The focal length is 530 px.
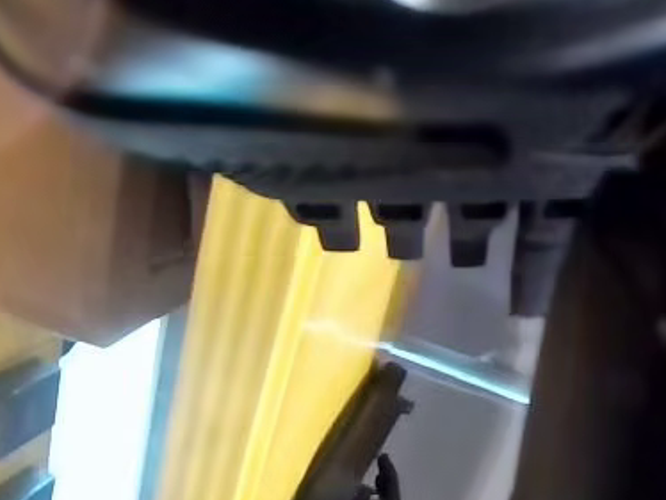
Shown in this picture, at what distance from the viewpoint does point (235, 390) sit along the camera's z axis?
0.25m

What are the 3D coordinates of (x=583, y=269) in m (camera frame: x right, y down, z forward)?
(0.026, 0.002, 0.052)

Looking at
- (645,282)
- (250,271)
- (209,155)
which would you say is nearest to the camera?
(645,282)

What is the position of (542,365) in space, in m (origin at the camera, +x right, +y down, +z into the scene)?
(0.025, 0.014, 0.059)

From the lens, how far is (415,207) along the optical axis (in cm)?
9.5

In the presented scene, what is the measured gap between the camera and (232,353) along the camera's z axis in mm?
247

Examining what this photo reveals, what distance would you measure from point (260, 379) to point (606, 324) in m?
0.21

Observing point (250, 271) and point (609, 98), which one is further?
point (250, 271)

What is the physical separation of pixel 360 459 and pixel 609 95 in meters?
0.45

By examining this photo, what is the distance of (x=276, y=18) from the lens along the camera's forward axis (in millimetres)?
54

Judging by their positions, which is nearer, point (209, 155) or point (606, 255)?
point (606, 255)

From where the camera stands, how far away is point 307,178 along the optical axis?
0.08 meters

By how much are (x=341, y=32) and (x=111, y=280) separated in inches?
20.06

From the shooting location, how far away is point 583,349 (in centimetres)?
5.1

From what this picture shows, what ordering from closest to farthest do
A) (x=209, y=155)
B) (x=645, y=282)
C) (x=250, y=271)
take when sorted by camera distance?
(x=645, y=282), (x=209, y=155), (x=250, y=271)

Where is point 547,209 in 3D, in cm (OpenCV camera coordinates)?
(3.5, -0.7, 8.5)

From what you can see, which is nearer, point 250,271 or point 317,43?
point 317,43

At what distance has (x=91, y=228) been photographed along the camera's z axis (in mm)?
534

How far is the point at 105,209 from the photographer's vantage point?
526 mm

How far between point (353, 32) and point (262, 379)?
8.44 inches

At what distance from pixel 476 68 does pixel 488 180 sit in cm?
1.9

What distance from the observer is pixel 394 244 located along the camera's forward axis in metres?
0.11

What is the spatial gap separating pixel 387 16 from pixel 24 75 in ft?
0.13
